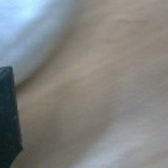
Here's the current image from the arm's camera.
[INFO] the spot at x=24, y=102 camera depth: 15.3 centimetres
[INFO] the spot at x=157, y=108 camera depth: 13.9 centimetres
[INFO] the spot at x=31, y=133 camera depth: 14.5 centimetres
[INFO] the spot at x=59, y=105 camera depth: 14.9 centimetres
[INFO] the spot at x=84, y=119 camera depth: 14.3 centimetres
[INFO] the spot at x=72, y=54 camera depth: 16.0 centimetres
